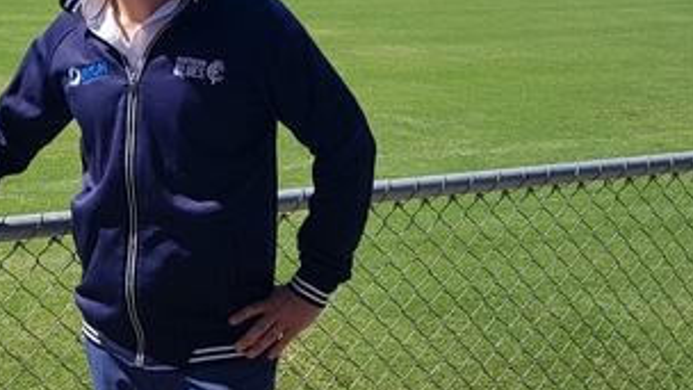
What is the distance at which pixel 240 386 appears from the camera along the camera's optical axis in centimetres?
255

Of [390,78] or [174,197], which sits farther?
[390,78]

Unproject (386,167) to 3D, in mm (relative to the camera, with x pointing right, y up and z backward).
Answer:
(277, 194, -8877)

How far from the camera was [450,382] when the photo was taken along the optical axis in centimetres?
510

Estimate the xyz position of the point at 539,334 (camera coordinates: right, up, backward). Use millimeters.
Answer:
(839, -607, -5615)

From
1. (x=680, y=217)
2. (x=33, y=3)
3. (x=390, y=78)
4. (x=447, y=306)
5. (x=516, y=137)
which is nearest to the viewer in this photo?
(x=447, y=306)

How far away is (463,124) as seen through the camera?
10.4 m

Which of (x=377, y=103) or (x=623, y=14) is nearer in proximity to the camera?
(x=377, y=103)

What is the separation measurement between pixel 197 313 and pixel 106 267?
8.5 inches

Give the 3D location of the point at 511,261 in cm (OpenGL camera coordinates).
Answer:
(85, -34, -663)

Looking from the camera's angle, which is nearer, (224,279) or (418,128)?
(224,279)

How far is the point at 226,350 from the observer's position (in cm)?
255

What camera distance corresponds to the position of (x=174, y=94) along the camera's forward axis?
94.5 inches

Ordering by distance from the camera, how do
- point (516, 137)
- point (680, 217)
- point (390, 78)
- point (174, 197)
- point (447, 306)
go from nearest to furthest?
point (174, 197) → point (447, 306) → point (680, 217) → point (516, 137) → point (390, 78)

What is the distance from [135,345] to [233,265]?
0.27m

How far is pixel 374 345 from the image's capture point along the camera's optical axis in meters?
5.45

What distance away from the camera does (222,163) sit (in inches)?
96.4

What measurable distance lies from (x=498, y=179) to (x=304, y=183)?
195 inches

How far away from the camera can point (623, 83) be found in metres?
12.7

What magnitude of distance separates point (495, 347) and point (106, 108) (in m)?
3.27

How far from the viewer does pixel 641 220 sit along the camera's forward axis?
747 centimetres

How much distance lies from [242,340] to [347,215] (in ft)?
1.09

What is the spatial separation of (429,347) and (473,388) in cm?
48
